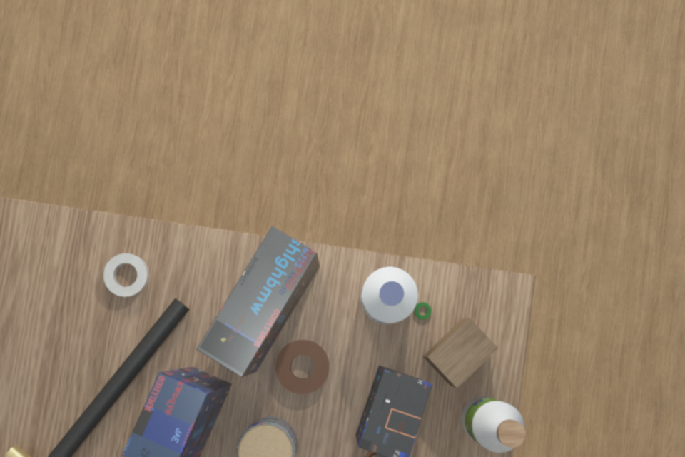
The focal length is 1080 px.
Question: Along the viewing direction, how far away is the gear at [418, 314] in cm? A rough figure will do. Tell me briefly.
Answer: I'd say 144 centimeters.

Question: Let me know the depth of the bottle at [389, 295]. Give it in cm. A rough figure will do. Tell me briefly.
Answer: Looks like 130 centimeters.

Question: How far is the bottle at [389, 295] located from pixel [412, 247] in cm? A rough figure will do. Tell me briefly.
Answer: About 87 centimeters.

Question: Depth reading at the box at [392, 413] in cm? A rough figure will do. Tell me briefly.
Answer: Maybe 126 centimeters.

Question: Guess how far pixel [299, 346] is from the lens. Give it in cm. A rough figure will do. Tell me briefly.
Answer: Looks like 142 centimeters.

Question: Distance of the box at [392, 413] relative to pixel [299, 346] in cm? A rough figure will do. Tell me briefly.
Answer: 20 centimeters

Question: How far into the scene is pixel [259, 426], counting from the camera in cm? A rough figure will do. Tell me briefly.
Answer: Looks like 131 centimeters.

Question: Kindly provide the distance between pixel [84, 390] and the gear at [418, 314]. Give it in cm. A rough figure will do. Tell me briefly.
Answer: roughly 46 centimeters

